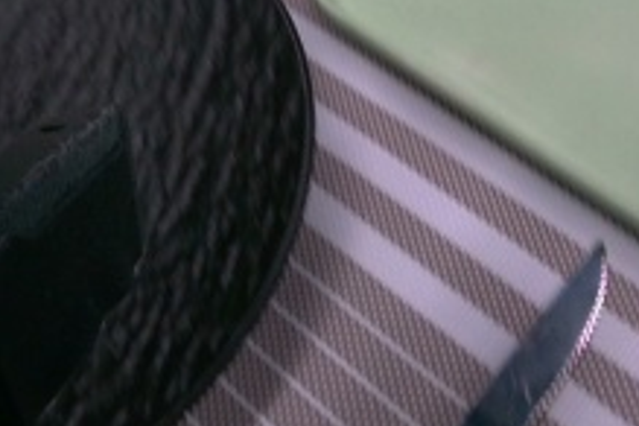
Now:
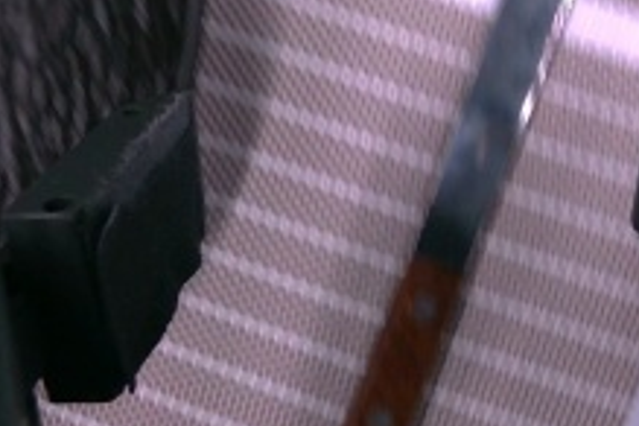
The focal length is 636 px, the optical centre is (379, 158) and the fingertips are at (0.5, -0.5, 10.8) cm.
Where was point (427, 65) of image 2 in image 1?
[433, 396]
